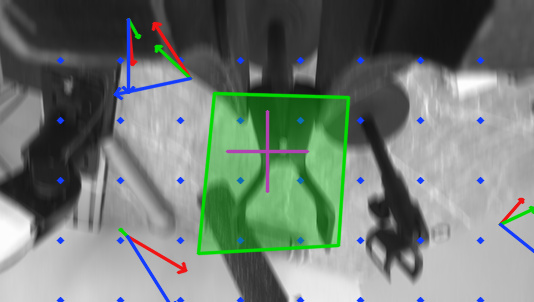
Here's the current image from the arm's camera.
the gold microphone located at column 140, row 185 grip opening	0.035 m
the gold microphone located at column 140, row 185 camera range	0.448 m
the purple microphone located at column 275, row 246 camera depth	0.573 m
